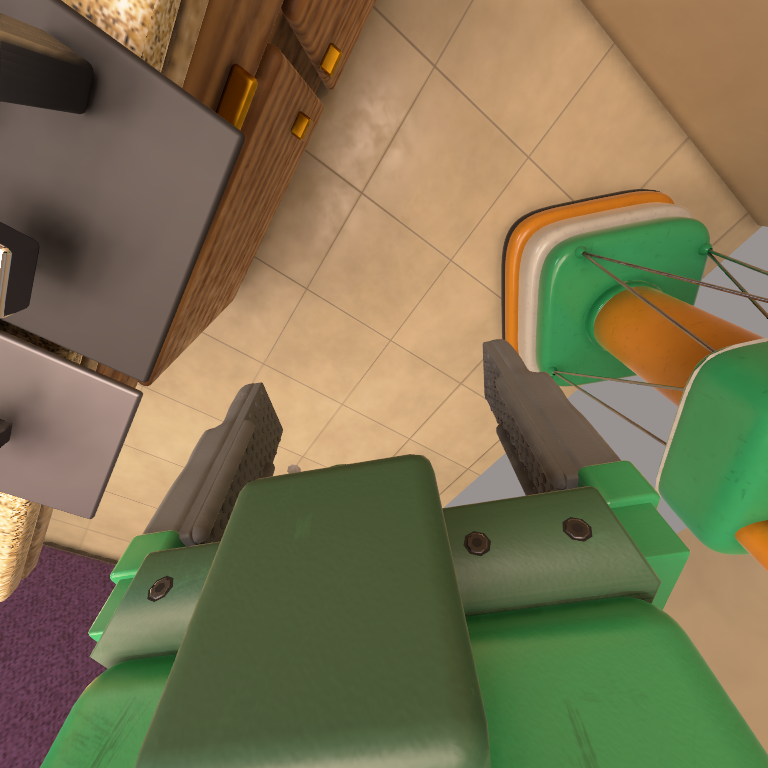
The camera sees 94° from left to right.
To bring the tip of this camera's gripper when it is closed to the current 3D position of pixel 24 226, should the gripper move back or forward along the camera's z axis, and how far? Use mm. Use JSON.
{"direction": "forward", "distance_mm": 29}

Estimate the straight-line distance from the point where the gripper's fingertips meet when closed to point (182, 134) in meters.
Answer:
0.153

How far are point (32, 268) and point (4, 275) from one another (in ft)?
0.048

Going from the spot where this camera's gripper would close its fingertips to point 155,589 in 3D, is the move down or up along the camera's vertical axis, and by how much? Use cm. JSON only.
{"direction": "down", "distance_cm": 3.7}

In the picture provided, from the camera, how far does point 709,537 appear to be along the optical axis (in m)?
0.495

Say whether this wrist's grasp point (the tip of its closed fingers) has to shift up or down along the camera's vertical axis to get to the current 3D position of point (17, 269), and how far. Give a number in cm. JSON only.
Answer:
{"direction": "up", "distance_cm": 5.5}

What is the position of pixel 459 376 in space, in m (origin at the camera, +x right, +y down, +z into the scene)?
(0.286, -0.028, 1.339)

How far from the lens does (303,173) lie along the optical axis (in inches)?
38.26

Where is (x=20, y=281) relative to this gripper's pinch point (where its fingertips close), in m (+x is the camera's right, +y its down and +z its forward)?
(-0.169, -0.051, 0.010)

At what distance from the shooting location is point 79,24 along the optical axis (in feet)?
0.485

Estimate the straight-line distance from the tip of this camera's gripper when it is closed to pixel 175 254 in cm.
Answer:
14.1

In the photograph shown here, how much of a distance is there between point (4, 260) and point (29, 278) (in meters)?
0.019

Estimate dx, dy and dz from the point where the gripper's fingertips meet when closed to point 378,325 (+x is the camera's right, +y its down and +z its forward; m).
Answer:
(-0.015, -0.203, 1.059)

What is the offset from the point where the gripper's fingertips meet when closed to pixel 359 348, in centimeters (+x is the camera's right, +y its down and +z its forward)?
(-8.4, -12.9, 110.3)

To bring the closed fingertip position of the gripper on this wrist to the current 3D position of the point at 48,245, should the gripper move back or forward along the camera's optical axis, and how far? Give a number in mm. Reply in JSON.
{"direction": "forward", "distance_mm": 34}

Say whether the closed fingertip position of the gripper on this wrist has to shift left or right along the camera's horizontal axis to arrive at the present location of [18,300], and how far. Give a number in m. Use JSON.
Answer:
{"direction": "left", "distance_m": 0.175}

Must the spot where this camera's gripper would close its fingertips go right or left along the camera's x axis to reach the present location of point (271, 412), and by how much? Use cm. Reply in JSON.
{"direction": "left", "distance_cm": 4.7}

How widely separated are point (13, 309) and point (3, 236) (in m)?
0.036

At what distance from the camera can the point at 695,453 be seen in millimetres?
487

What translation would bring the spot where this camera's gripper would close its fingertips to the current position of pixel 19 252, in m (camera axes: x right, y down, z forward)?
(-0.160, -0.061, 0.000)
